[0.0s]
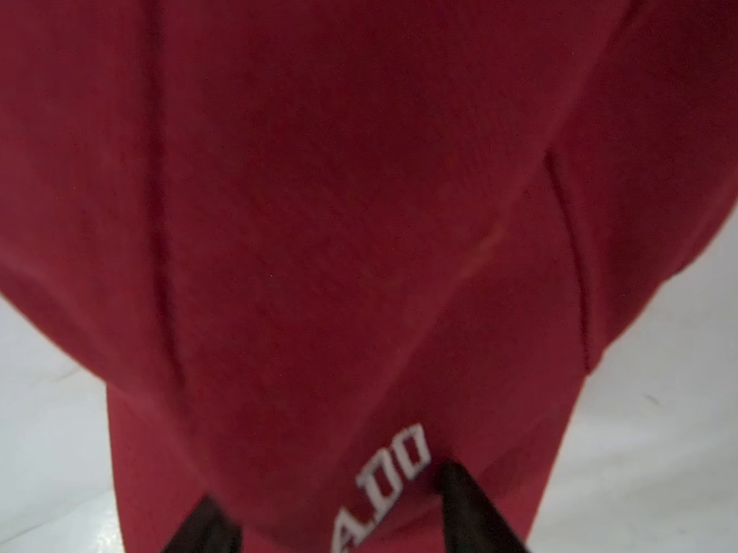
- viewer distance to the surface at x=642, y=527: 14.1 cm.
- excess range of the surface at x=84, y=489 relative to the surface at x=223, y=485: 7.3 cm.
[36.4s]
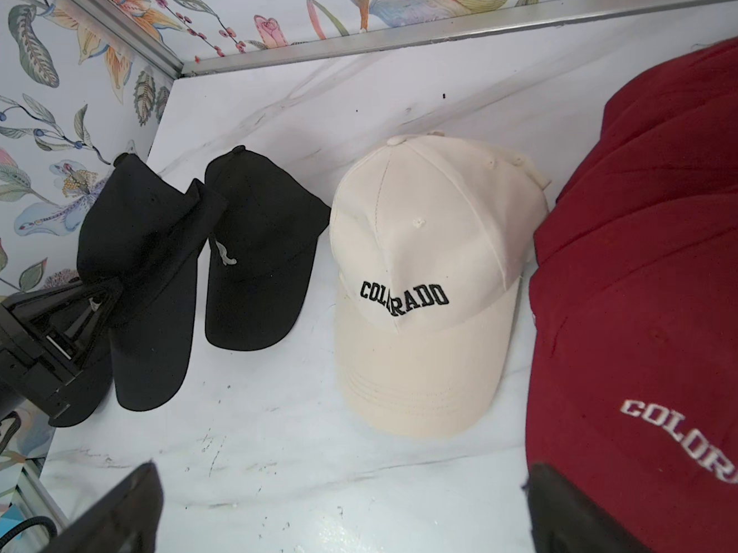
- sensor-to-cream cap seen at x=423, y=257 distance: 27.8 cm.
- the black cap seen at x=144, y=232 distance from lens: 29.6 cm.
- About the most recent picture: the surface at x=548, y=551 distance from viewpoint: 9.1 cm.
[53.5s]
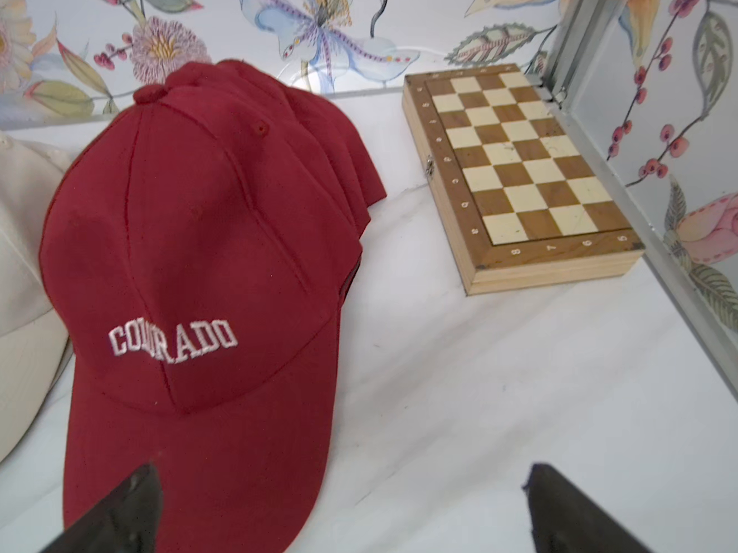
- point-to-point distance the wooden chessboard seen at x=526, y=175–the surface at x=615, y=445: 19.0 cm.
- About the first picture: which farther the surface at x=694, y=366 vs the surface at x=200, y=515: The surface at x=694, y=366.
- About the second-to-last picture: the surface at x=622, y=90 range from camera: 29.0 cm.
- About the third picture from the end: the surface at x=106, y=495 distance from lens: 14.5 cm.
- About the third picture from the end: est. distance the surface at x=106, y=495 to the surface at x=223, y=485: 11.6 cm.
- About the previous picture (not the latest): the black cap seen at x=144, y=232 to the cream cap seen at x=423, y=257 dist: 22.6 cm.
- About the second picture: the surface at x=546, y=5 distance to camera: 39.4 cm.
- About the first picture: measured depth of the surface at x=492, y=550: 6.8 cm.
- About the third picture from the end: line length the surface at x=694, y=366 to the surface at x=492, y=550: 12.2 cm.
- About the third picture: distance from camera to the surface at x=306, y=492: 20.5 cm.
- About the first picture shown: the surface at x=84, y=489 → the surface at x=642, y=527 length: 21.4 cm.
